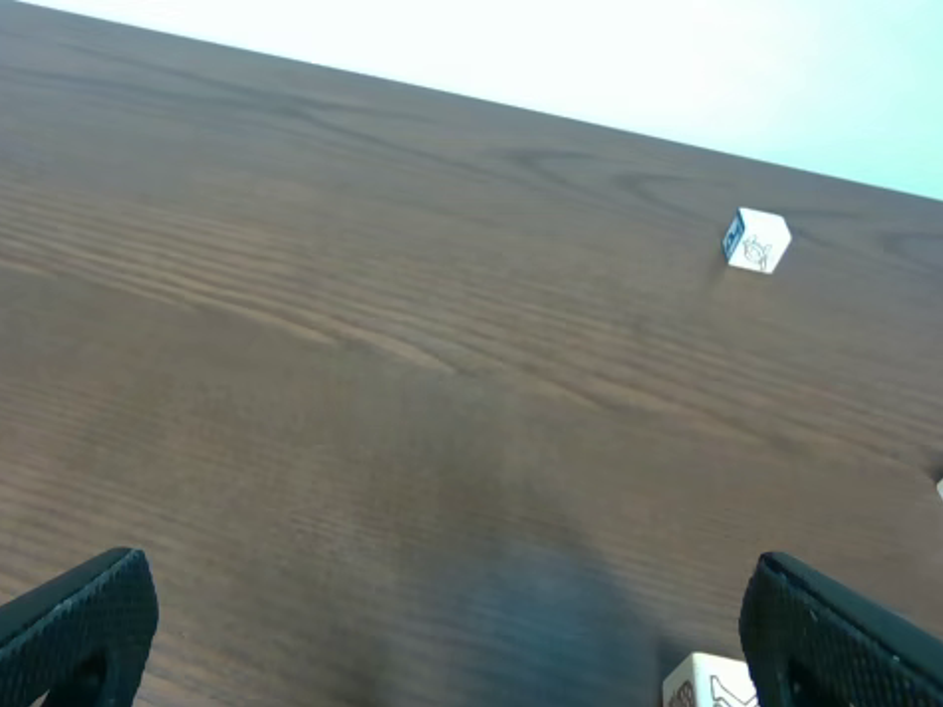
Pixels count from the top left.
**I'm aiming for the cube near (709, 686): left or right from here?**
right

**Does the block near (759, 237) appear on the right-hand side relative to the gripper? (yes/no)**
yes

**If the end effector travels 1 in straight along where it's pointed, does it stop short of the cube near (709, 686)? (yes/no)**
yes

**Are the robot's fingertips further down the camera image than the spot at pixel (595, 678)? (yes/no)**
no

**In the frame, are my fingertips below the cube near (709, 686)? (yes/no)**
no

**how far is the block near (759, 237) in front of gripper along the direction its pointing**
34.0 cm

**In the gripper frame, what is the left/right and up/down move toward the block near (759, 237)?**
20.6 cm to the right, then 4.1 cm down

